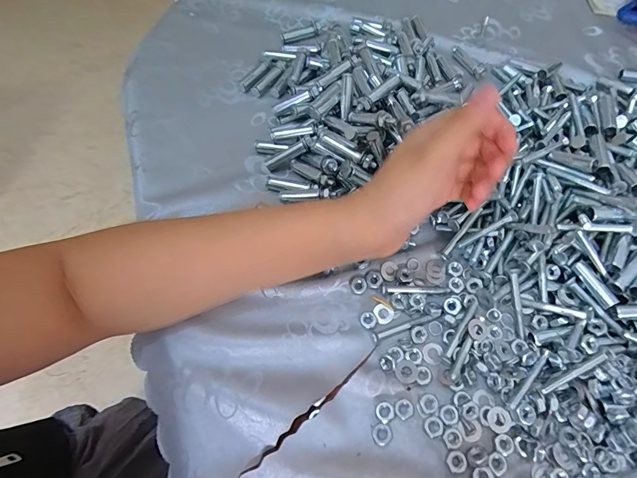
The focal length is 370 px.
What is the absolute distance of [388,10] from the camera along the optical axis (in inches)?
19.54

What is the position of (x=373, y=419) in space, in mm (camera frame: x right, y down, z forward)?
(39, 127, 257)

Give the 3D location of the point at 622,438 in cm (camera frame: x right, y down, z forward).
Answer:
(20.6, 13.5, 23.0)

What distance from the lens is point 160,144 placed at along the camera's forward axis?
0.395 metres

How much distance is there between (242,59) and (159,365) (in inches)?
13.42

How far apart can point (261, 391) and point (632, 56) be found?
1.851 feet

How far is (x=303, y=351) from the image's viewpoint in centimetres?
28.3

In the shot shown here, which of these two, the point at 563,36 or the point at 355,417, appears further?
the point at 563,36

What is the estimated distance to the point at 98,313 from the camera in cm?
26.3

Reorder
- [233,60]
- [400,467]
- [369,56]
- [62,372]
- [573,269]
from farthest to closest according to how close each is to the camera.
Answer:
[62,372], [233,60], [369,56], [573,269], [400,467]

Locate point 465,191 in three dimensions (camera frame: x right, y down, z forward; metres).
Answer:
(0.111, -0.035, 0.267)

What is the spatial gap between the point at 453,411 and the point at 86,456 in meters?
0.381

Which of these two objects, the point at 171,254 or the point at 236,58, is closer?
the point at 171,254

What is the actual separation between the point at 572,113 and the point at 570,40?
0.631ft

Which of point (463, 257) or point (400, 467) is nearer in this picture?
point (400, 467)

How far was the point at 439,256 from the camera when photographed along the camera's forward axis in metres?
0.313

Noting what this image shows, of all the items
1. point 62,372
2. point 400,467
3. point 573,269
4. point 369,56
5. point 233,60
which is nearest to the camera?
point 400,467

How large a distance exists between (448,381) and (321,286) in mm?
121

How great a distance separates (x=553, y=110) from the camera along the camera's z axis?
0.359 metres

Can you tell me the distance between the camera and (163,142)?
0.397 meters

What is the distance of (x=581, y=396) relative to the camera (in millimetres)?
244

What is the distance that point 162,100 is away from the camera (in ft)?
1.399

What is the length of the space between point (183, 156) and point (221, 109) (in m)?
0.069
